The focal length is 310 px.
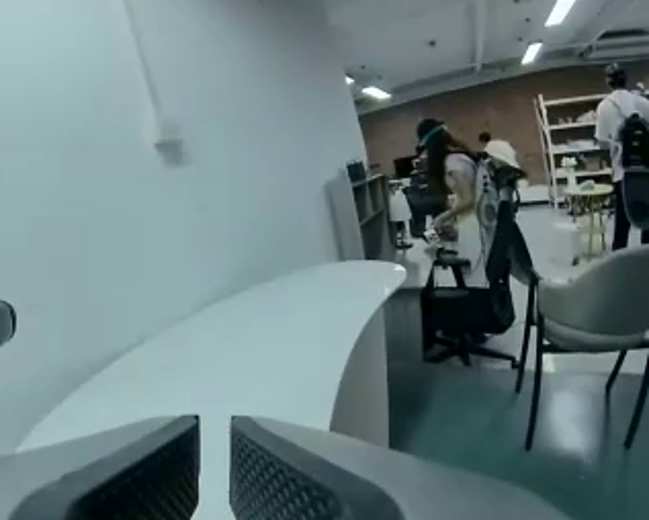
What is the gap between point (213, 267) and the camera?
987mm

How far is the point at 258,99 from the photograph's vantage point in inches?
50.05

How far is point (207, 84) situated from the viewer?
0.994m

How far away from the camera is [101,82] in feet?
2.055

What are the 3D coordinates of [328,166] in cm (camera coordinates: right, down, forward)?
(3.9, -54.5, 184.2)

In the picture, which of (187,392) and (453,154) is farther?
(453,154)

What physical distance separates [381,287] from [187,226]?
0.603 m

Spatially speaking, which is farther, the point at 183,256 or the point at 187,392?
the point at 183,256

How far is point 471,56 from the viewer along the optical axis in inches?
183.41

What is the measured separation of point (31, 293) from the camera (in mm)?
472

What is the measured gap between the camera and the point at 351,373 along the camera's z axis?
93.5 cm

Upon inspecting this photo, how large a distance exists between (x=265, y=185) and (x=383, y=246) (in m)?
1.214

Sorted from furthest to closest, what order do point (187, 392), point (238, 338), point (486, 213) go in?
point (486, 213)
point (238, 338)
point (187, 392)

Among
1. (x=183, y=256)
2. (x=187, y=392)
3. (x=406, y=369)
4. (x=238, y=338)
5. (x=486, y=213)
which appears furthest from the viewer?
(x=486, y=213)

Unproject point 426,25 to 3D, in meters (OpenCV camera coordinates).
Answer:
(1.400, -2.745, 3.381)

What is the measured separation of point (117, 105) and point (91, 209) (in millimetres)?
322

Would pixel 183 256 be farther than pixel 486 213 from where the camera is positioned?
No

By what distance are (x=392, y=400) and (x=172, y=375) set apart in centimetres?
121.8

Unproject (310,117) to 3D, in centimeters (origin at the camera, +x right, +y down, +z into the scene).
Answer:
(-4.9, -79.6, 169.3)

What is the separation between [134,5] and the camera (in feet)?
2.322

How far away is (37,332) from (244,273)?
0.732 metres

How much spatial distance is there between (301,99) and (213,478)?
1741 millimetres

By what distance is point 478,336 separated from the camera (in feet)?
7.231
